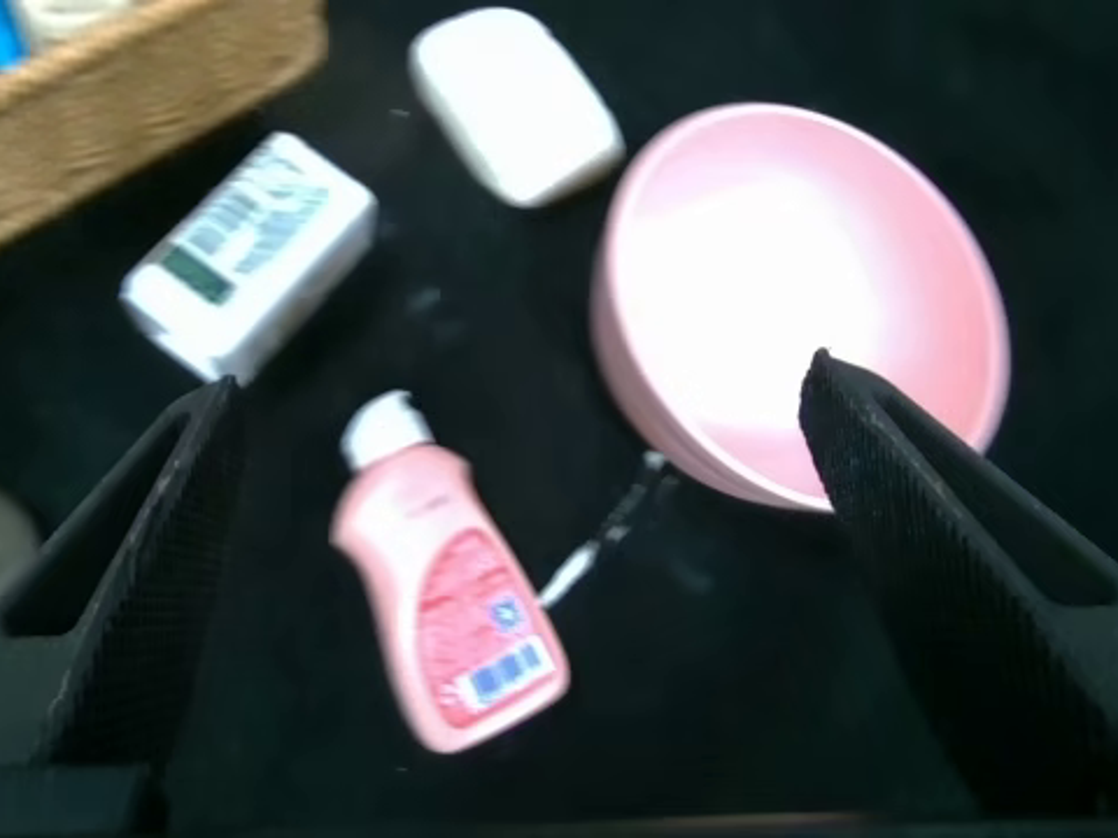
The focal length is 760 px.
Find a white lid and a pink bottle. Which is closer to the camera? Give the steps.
White lid: at (387, 427), depth ≈ 25.8 cm
Pink bottle: at (473, 655), depth ≈ 23.4 cm
Depths: 23.4 < 25.8
Closer to the camera: pink bottle
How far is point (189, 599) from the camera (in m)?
0.095
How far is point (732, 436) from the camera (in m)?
0.300
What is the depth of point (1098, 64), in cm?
42.7
